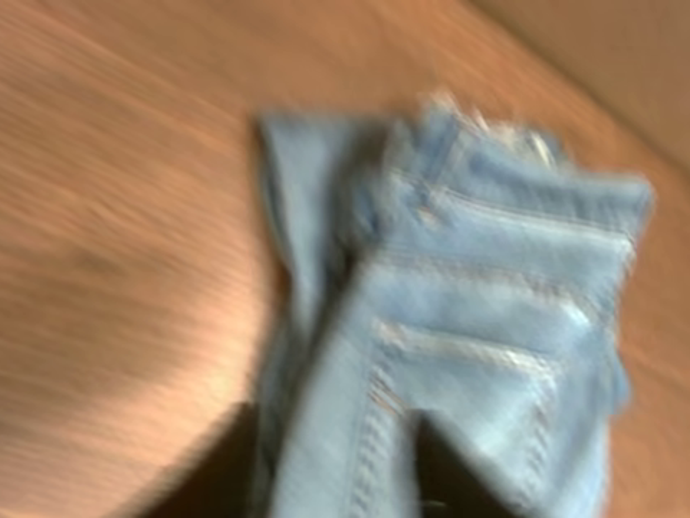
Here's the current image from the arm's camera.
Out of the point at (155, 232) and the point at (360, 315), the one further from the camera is the point at (360, 315).
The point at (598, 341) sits 14in from the camera.
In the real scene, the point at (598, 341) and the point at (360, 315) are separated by 8in, point to point.
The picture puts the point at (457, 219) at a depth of 12in.
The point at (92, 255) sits 9in from the camera.
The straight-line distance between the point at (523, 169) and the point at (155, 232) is 10in.
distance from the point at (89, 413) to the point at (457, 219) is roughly 9in
